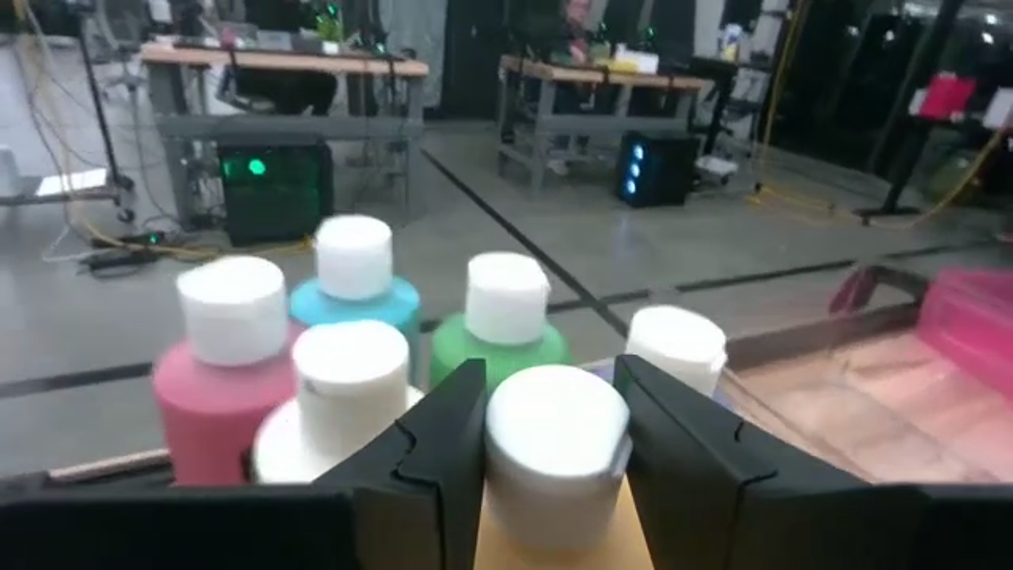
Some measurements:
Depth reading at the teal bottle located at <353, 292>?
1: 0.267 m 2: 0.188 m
2: 0.188 m
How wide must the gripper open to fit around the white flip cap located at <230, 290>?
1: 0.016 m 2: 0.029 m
2: 0.029 m
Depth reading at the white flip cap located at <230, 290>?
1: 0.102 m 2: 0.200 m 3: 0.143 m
3: 0.143 m
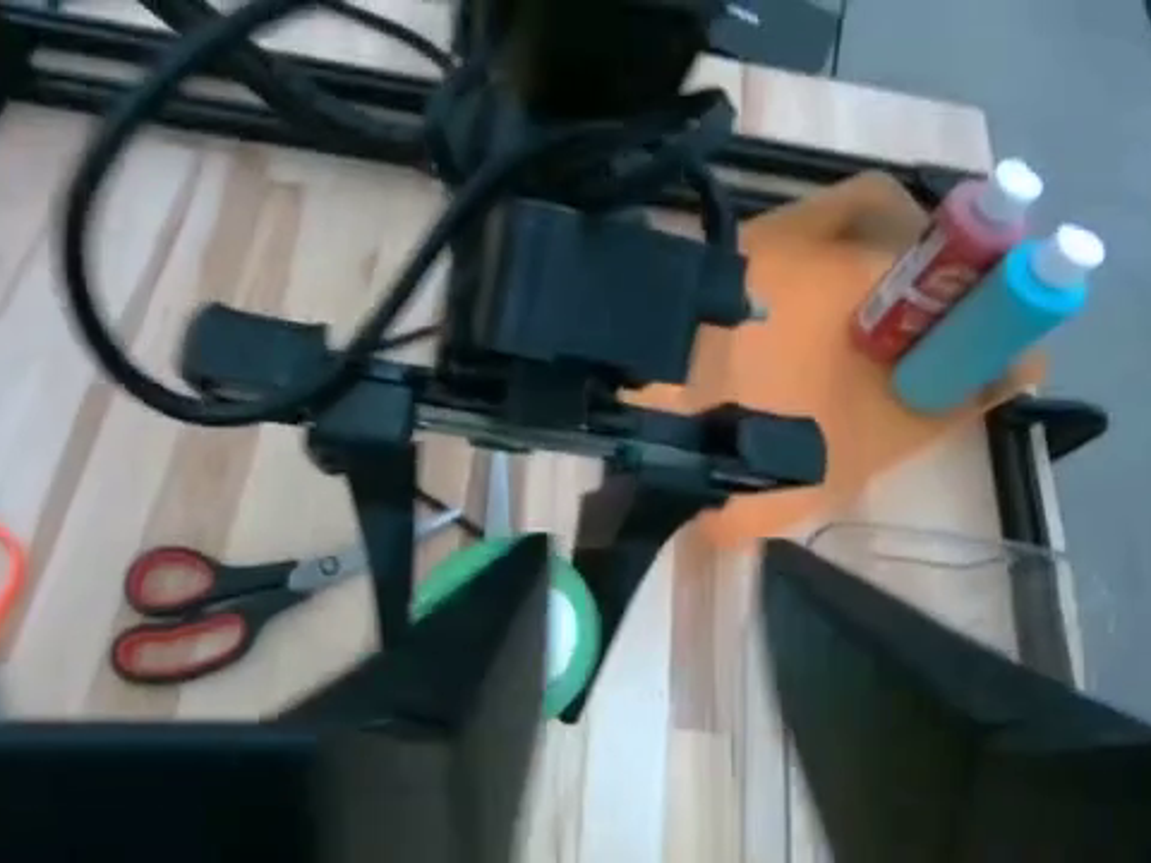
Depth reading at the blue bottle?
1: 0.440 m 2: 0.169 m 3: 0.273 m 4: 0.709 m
1: 0.440 m
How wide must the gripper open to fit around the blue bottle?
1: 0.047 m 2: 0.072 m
1: 0.047 m
